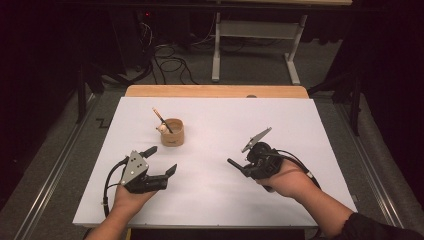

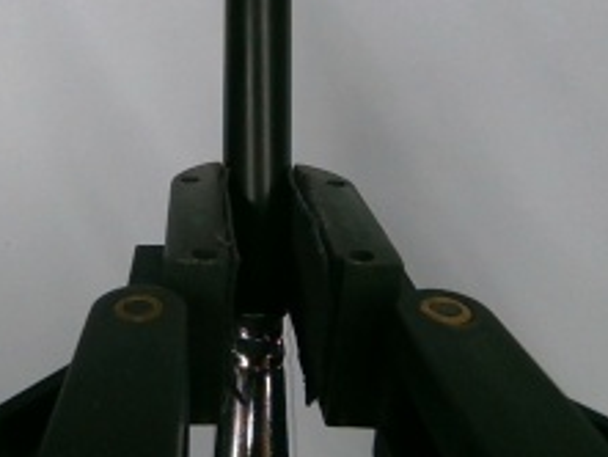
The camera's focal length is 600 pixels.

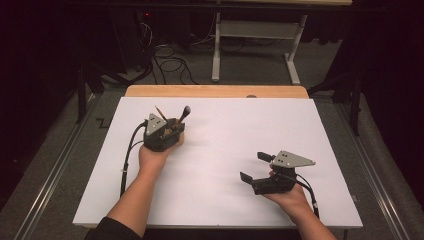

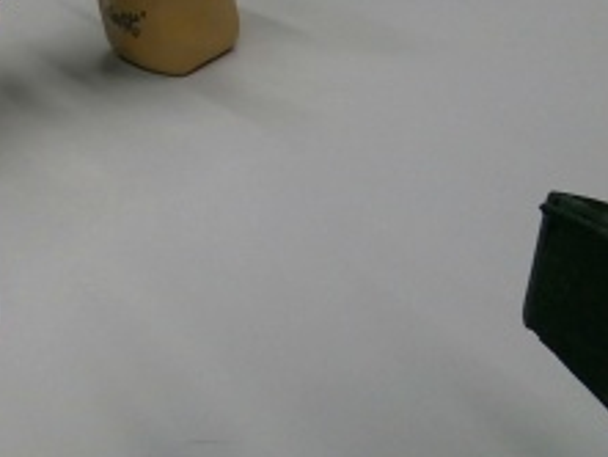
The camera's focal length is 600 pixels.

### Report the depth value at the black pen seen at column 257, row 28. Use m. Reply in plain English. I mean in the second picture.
Close to 0.085 metres.

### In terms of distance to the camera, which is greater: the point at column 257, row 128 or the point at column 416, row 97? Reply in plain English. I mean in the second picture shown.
That's the point at column 416, row 97.

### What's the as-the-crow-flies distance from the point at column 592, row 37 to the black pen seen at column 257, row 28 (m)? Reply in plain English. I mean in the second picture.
Just about 0.152 metres.

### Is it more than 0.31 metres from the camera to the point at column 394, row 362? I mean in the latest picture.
No.

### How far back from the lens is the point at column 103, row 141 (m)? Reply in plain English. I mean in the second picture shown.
The point at column 103, row 141 sits about 0.179 metres away.

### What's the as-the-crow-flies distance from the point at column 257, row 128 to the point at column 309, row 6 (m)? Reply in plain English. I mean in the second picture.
It's about 0.117 metres.

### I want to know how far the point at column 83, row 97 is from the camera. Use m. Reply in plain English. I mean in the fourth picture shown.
It's 0.317 metres away.

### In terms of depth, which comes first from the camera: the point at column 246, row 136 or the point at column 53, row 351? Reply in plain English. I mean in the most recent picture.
The point at column 53, row 351 is nearer the lens.

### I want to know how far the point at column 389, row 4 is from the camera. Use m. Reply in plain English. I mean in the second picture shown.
Depth: 0.193 metres.

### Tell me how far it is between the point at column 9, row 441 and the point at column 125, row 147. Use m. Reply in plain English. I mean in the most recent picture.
It's about 0.150 metres.

